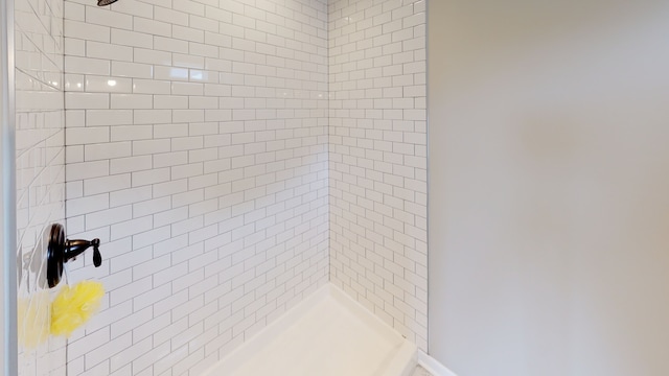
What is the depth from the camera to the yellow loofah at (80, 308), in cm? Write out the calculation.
Edges: (98, 281), (50, 334)
Real span across the view ≈ 19.3 cm
Span in the image = √((98 - 50)² + (334 - 281)²) = 72 px
Focal length ≈ 300 px
Depth = focal length × real span / span in the image = 300 × 19.3 / 72 = 80.4 cm
